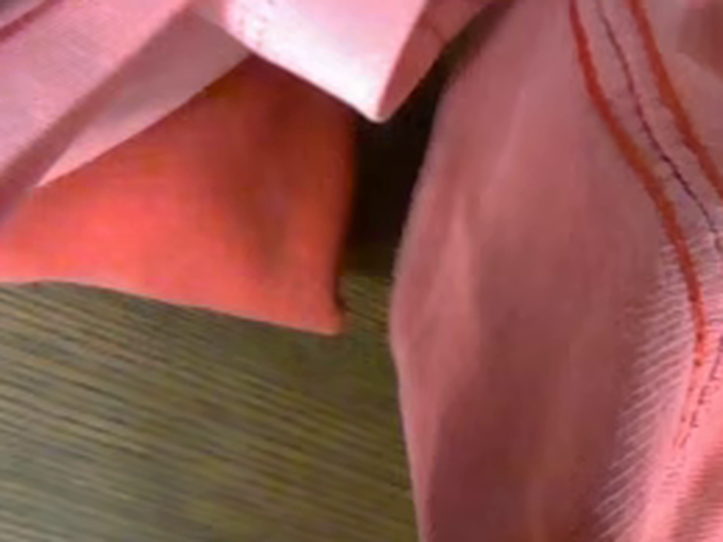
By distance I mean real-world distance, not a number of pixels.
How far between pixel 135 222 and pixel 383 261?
5.4 cm

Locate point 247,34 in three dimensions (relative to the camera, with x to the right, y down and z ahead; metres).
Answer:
(-0.012, -0.027, 0.112)

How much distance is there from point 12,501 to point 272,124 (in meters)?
0.088

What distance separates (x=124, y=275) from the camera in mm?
151

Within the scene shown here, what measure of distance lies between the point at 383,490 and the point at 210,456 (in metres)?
0.035

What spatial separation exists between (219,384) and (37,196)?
0.185 feet

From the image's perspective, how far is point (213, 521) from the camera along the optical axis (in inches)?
7.39

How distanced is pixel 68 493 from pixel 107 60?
105 mm

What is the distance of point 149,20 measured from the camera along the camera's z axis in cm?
10.5

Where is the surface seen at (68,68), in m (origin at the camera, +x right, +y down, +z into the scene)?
(-0.029, -0.020, 0.103)

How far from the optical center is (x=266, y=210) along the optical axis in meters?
0.151

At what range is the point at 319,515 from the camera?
0.626ft

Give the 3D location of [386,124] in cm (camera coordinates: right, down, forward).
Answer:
(0.6, -2.8, 18.1)

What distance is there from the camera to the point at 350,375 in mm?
188

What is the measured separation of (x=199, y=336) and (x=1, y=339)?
0.107ft

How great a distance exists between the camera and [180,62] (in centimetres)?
12.2

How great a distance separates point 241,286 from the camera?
15.5 centimetres

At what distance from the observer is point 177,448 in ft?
0.606
